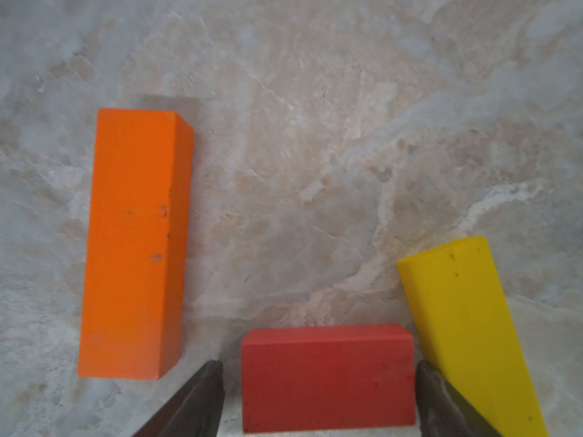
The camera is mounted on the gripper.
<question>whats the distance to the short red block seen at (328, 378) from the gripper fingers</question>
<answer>approx. 0.009m</answer>
